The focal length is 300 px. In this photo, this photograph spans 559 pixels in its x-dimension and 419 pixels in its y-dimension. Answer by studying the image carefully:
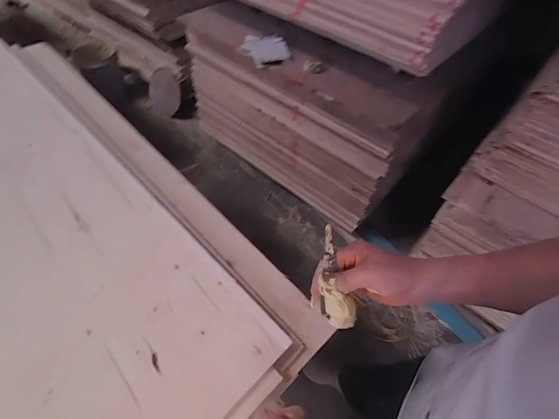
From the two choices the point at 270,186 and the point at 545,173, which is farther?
the point at 270,186

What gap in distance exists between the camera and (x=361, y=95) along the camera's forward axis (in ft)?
3.820

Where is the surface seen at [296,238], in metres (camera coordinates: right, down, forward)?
(0.098, 0.162, 1.696)

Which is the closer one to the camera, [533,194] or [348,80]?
[533,194]

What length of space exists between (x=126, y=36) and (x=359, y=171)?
1995 millimetres

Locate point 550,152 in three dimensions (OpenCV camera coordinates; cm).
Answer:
(70.8, -14.9, 79.0)

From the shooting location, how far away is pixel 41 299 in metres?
0.432

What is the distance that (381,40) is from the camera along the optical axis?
90.3 centimetres

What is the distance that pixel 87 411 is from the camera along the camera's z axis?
0.357 m

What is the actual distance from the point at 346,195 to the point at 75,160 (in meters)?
1.148

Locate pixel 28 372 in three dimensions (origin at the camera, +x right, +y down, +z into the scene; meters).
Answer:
(-0.312, 0.204, 0.377)

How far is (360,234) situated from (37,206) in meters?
1.461

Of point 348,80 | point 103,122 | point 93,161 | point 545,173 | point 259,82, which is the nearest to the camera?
point 93,161

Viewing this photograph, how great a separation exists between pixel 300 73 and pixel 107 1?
1.670 meters

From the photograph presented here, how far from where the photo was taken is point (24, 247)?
1.556 ft

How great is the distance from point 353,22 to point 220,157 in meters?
1.304

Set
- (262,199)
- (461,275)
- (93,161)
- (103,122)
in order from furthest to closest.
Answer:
(262,199)
(103,122)
(93,161)
(461,275)

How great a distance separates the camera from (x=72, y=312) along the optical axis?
426 mm

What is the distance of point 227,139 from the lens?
6.364 ft

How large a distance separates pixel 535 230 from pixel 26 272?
118.4 centimetres

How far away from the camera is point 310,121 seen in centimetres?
132.9

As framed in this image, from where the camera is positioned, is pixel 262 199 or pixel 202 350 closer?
pixel 202 350

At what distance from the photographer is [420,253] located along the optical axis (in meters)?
1.295
